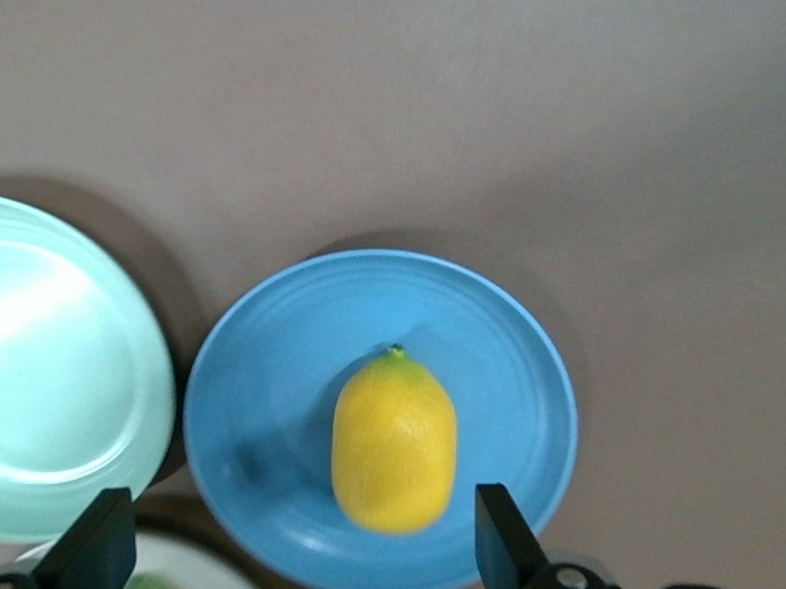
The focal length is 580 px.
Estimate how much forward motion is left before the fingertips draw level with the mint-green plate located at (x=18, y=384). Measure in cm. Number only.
16.4
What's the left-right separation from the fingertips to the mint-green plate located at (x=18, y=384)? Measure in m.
left 0.173
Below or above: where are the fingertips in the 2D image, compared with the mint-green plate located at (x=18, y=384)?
Below.
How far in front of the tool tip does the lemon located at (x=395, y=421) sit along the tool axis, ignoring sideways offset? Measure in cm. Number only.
9.9
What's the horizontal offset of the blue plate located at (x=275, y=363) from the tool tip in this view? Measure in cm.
left 2.5
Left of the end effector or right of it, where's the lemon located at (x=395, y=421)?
right
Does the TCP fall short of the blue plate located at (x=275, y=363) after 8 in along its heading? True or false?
False.
